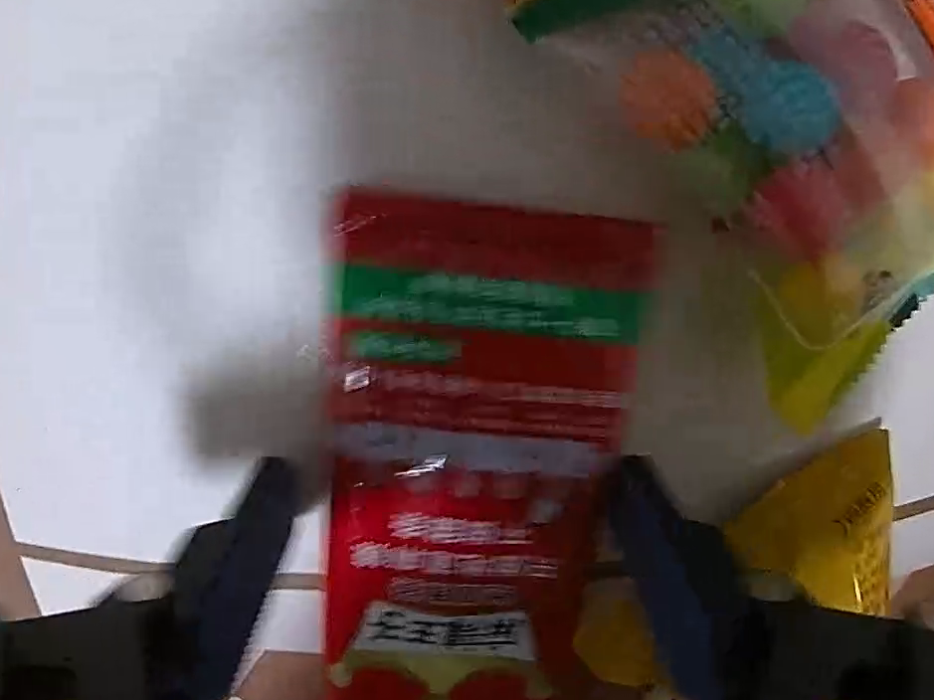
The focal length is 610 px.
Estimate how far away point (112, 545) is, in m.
0.128
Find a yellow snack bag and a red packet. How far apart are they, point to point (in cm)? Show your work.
Yellow snack bag: at (819, 529), depth ≈ 10.9 cm
Red packet: at (481, 331), depth ≈ 11.9 cm
Difference across the image ≈ 8.6 cm
Depth difference = 11.9 − 10.9 = 1.0 cm
Straight-line distance = √(difference across the image² + depth difference²) = √(8.6² + 1.0²) = 8.7 cm
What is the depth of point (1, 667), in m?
0.053
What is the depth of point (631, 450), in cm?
12.6
